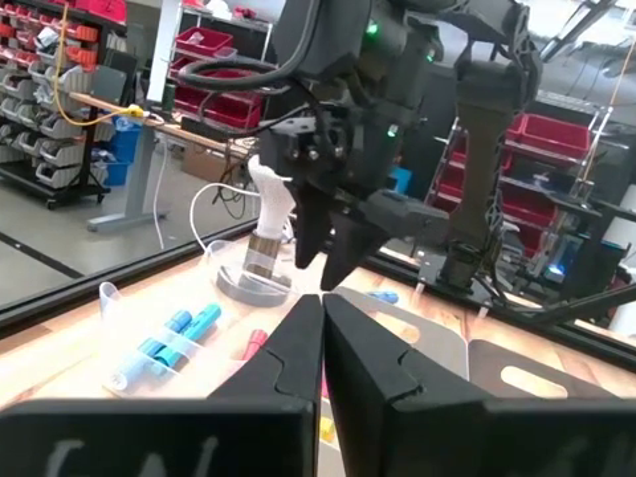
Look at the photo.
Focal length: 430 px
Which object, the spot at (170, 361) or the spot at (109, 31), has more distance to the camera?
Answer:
It would be the spot at (109, 31).
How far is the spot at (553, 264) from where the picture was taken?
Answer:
Somewhere near 3.64m.
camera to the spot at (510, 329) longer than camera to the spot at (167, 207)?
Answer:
No.
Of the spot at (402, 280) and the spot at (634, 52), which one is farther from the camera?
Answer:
The spot at (634, 52) is farther.
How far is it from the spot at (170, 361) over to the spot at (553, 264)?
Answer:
About 3.89m apart.
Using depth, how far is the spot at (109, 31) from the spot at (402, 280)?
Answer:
They're about 2.70m apart.
